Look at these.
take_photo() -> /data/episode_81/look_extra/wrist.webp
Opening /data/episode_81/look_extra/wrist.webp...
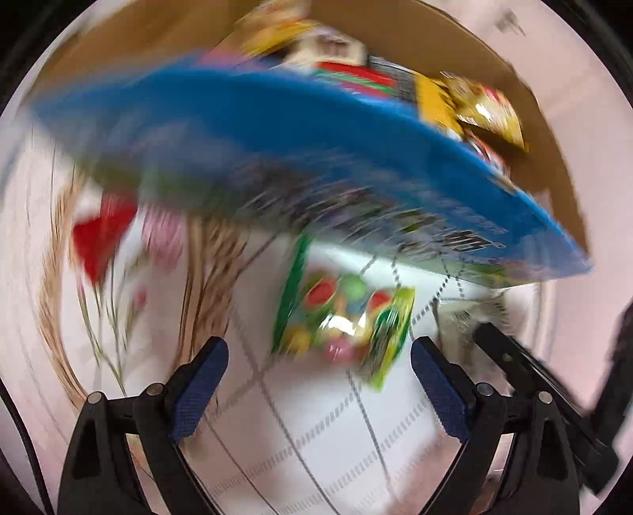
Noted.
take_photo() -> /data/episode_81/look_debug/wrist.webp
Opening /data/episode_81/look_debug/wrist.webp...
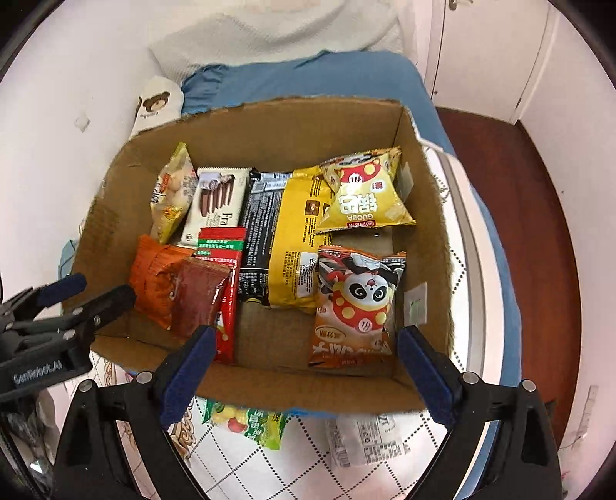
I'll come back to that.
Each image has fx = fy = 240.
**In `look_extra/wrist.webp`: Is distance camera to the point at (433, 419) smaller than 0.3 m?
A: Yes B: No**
A

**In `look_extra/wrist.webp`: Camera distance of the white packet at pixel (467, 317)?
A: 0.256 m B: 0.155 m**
B

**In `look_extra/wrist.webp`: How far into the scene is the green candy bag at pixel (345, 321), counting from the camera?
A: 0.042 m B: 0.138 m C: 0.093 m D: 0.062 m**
B

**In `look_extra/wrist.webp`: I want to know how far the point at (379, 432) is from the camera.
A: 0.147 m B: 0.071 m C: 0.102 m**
A

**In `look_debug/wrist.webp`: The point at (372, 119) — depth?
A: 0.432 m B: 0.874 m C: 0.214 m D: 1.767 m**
C

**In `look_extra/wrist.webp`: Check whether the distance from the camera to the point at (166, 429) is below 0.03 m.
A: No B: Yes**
A

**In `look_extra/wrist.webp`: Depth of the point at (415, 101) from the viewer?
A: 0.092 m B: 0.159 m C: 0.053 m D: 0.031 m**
B

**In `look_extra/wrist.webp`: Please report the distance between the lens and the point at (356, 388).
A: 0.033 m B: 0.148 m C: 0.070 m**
B

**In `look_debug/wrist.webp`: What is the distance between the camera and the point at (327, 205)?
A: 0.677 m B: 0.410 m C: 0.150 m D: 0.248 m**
D

